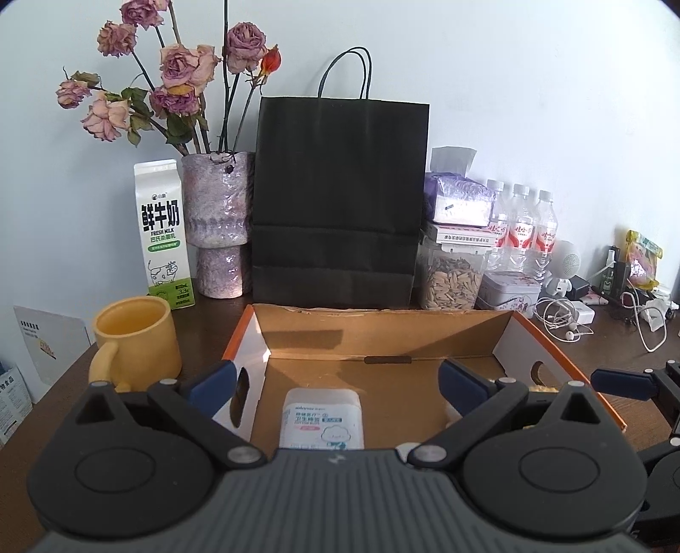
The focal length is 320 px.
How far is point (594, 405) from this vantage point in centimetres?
6.5

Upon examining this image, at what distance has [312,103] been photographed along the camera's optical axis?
411mm

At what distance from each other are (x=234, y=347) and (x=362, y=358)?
16.4 cm

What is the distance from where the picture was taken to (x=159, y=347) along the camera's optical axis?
0.933 feet

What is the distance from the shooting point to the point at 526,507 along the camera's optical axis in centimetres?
3.8

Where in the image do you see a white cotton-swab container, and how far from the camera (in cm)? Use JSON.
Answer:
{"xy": [322, 419], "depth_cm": 22.7}

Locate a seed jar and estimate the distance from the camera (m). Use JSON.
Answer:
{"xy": [453, 281], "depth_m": 0.483}

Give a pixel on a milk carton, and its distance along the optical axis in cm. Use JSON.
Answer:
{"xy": [164, 234], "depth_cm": 41.4}

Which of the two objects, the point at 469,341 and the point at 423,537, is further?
the point at 469,341

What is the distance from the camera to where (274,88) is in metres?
0.475

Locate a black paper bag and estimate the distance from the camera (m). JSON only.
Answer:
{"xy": [340, 200], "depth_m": 0.453}

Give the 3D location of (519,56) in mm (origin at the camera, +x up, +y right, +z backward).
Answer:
(455, 364, -433)

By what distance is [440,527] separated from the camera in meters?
0.037

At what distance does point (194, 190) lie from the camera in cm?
42.9

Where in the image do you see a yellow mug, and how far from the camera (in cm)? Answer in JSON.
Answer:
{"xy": [136, 340], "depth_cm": 25.9}

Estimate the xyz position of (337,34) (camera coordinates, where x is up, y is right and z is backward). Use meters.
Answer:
(0.443, 0.000, -0.436)

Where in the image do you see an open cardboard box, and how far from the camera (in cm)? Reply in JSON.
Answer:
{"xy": [383, 336], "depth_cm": 36.3}

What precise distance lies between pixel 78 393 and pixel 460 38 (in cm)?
80.7

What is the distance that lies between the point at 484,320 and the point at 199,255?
0.441m

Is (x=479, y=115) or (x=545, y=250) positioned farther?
(x=545, y=250)

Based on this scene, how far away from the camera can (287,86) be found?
0.474m

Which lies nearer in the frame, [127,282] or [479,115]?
[479,115]

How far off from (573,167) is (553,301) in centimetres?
30.3
